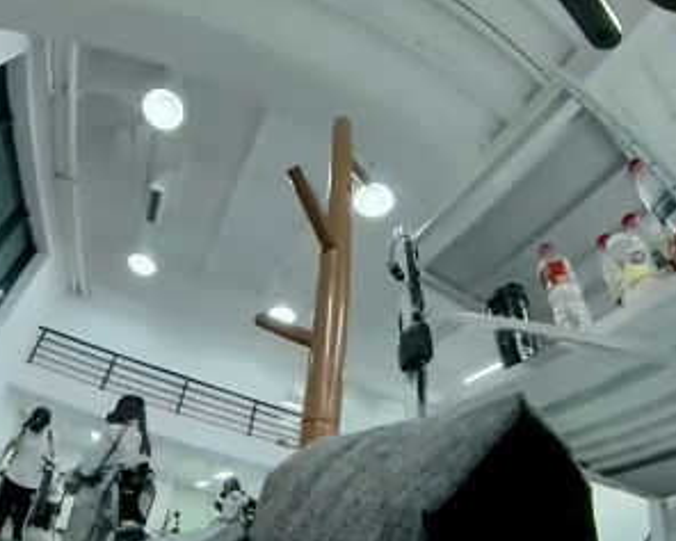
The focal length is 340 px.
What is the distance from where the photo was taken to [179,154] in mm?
4305

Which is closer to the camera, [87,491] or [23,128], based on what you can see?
[87,491]

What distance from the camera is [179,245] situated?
5342 millimetres

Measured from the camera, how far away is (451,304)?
1.035 meters

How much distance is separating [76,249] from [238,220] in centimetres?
287.9

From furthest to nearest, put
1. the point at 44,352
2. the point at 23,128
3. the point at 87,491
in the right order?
the point at 44,352
the point at 23,128
the point at 87,491

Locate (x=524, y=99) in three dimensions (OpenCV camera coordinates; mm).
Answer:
(906, -843, 1637)

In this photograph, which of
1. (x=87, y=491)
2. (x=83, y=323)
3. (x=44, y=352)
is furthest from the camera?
(x=83, y=323)

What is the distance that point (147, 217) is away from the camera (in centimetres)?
458.0

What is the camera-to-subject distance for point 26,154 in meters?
3.320

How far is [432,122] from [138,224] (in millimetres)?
4905

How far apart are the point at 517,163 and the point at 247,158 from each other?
407.7 cm

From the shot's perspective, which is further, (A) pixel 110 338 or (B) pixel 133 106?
(A) pixel 110 338

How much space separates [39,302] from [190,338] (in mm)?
2858

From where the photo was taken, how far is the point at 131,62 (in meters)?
3.328

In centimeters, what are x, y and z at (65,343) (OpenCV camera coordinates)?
(-475.1, 107.9, 476.3)

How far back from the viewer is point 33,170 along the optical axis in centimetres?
349.3

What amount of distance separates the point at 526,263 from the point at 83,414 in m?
6.129

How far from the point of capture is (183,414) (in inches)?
197.31

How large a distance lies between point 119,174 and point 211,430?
14.234 feet

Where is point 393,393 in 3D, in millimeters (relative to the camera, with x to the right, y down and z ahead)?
(1233, 2500, 6954)

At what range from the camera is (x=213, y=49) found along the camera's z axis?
125.6 cm

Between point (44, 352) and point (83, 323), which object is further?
point (83, 323)
